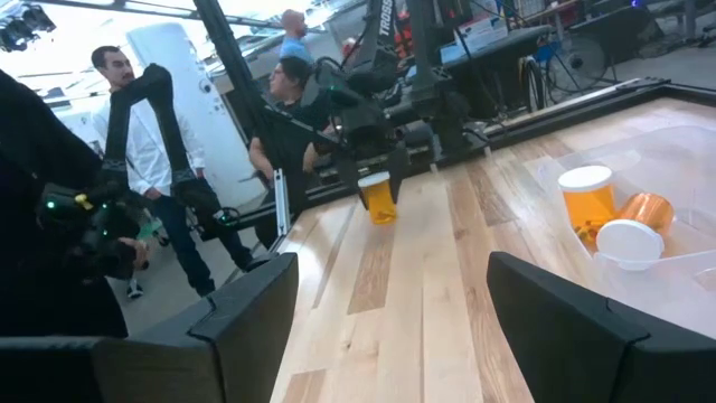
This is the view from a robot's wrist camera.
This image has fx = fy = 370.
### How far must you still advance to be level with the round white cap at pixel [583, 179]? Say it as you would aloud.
twenty-three centimetres

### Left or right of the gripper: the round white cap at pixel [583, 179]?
right

